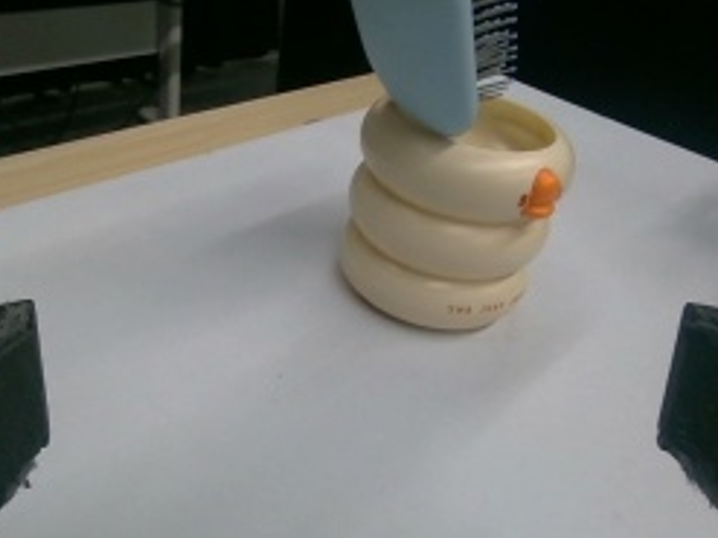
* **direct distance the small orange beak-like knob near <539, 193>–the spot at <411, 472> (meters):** 0.13
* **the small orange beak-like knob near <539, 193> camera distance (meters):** 0.28
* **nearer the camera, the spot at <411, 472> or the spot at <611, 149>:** spot at <411, 472>
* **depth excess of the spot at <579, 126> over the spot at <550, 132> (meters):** 0.31
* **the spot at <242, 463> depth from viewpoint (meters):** 0.24
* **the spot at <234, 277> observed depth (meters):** 0.34
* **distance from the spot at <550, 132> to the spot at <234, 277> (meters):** 0.18
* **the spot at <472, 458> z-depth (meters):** 0.27
